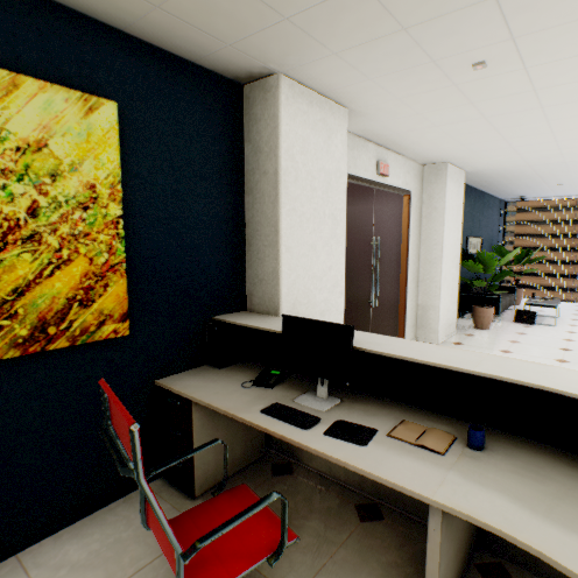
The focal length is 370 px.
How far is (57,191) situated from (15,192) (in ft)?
0.63

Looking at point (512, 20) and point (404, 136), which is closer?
point (512, 20)

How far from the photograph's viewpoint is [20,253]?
6.71 feet

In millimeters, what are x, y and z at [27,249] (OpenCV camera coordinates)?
(-1373, -208, 2066)

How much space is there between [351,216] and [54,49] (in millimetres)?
3336

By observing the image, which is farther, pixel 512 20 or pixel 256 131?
pixel 256 131

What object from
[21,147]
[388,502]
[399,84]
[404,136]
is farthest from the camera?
[404,136]

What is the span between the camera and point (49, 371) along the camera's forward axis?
7.32 ft

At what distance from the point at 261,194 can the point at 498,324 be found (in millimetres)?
6712

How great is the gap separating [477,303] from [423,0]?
23.9ft

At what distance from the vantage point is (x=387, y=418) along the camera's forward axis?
209 cm

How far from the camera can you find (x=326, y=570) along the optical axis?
1.98 metres

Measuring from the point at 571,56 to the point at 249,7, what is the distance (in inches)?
85.7

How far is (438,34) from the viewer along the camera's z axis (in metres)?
2.23

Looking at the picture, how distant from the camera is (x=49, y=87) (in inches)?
81.6

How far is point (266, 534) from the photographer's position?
1653mm

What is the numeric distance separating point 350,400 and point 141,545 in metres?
1.45

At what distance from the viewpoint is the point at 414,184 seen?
231 inches

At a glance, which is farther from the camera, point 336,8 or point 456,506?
point 336,8

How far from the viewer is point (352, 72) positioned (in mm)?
2794

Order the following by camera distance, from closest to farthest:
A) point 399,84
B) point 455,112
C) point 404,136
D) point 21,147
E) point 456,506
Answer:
point 456,506 < point 21,147 < point 399,84 < point 455,112 < point 404,136

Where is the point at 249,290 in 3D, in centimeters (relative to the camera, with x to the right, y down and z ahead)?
(-33, 1, 330)

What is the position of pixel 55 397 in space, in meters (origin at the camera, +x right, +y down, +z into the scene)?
(-1.35, 0.63, 2.27)
